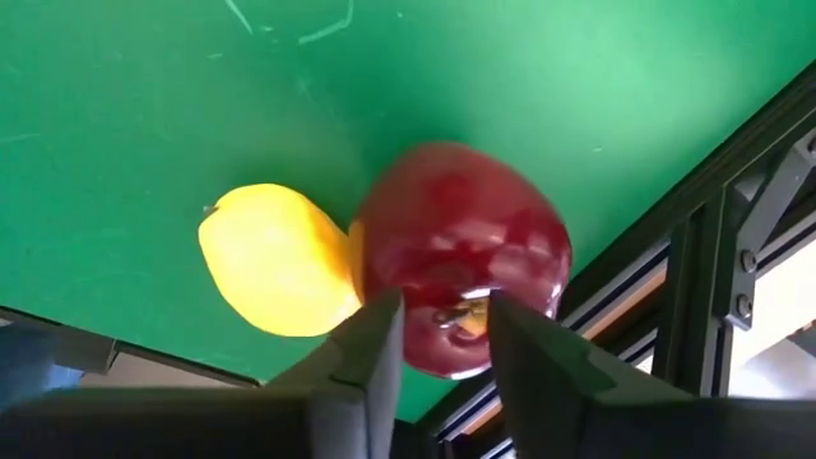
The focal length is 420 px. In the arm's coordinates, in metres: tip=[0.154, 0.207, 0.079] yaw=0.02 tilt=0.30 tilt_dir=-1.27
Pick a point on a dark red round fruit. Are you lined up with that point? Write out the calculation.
Dark red round fruit: at (462, 255)
Where the gripper would land: (449, 297)
Gap right in the picture ≈ 0.004 m
Gap up in the picture ≈ 0.009 m
Picture right, in the arm's axes = (cos(yaw), sin(yaw)) = (cos(0.02), sin(0.02)) = (1.000, 0.020)
Picture up, in the arm's axes = (-sin(yaw), cos(yaw)) = (-0.020, 1.000)
Move = gap right × picture right + gap up × picture up = 0.004 × (1.000, 0.020) + 0.009 × (-0.020, 1.000) = (0.004, 0.009) m
New position = tip + move = (0.154, 0.207) + (0.004, 0.009) = (0.158, 0.216) m
Distance to move = √(0.004² + 0.009²) = 0.010 m
Lined up (within 0.02 m)? 0.010 < 0.02, so yes
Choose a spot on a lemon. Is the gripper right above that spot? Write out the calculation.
Lemon: at (276, 260)
Where the gripper would land: (449, 297)
Gap right in the picture ≈ -0.055 m
Gap up in the picture ≈ -0.016 m (as if seen from straight overhead; perspective puts the point's pixel above the landing spot)
Picture right, in the arm's axes = (cos(yaw), sin(yaw)) = (cos(0.02), sin(0.02)) = (1.000, 0.020)
Picture up, in the arm's axes = (-sin(yaw), cos(yaw)) = (-0.020, 1.000)
Move = gap right × picture right + gap up × picture up = -0.055 × (1.000, 0.020) + (-0.016) × (-0.020, 1.000) = (-0.055, -0.017) m
New position = tip + move = (0.154, 0.207) + (-0.055, -0.017) = (0.099, 0.190) m
Distance to move = √((-0.055)² + (-0.017)²) = 0.058 m
Lined up (within 0.02 m)? 0.058 ≥ 0.02, so no
